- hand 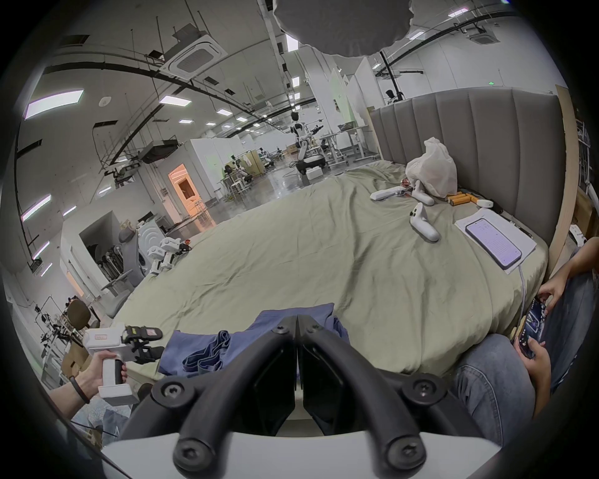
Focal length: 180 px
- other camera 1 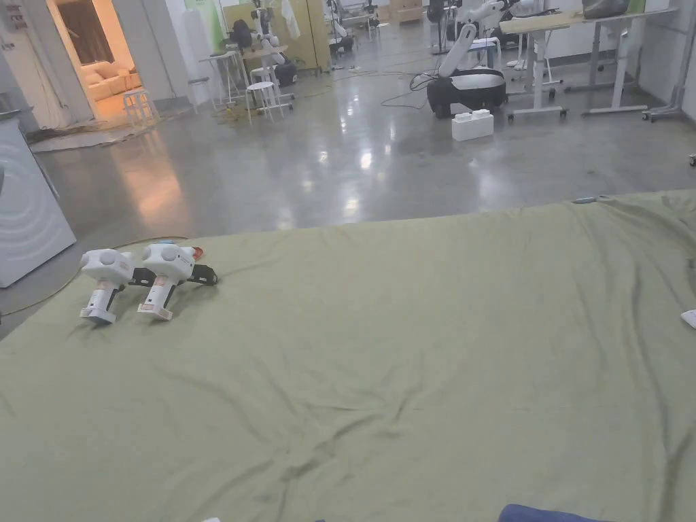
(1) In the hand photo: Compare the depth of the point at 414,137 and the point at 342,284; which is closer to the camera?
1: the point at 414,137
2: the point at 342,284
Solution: 2
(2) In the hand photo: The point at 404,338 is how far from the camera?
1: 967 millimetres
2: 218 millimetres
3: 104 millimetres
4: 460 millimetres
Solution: 2
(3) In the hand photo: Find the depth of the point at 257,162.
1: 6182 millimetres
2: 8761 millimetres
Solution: 1
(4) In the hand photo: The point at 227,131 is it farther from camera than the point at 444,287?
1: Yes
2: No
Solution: 1
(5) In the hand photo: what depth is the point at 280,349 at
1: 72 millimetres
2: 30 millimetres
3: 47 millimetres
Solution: 1
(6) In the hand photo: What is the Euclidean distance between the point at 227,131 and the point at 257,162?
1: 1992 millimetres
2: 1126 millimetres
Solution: 1
